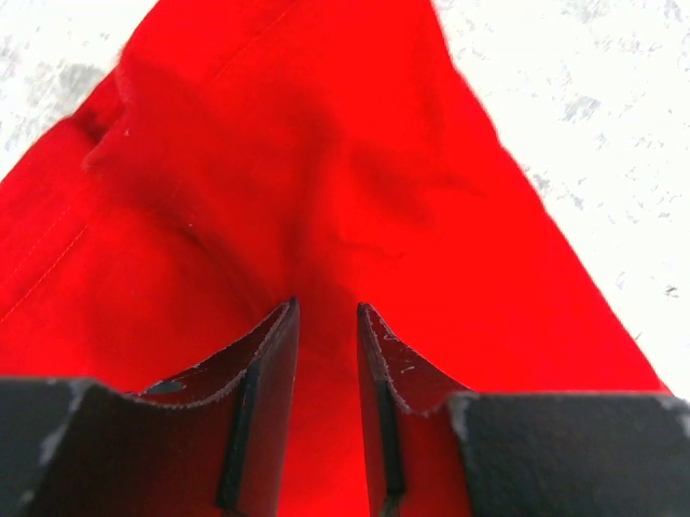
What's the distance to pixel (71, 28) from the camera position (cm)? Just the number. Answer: 10.8
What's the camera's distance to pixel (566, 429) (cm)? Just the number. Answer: 3.2
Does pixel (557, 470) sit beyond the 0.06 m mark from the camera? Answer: No.
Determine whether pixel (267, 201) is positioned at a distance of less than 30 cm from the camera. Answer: Yes.
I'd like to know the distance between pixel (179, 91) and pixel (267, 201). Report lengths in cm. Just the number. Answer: 4.0
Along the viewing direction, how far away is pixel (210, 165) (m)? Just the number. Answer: 0.126
